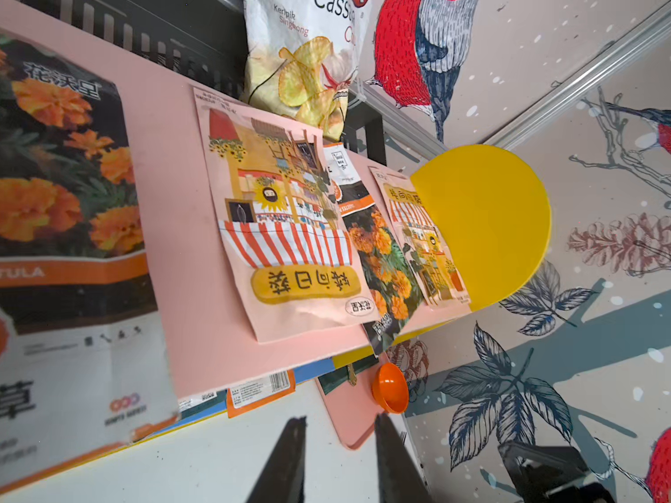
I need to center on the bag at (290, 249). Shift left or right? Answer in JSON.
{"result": "left"}
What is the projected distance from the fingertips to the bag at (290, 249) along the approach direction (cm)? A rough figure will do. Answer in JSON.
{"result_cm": 12}
